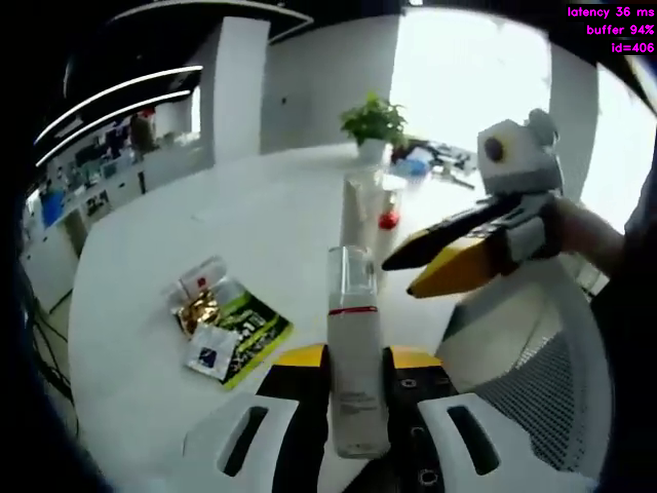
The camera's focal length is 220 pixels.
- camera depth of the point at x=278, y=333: 9.4 inches
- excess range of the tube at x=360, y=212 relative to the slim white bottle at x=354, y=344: 2.7 inches
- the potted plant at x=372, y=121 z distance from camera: 35.3 inches
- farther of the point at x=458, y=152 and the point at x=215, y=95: The point at x=215, y=95
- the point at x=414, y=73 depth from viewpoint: 64.6 inches
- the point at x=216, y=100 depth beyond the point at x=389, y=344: 55.2 inches
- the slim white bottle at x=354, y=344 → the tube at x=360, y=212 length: 4.1 inches
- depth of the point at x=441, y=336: 10.0 inches
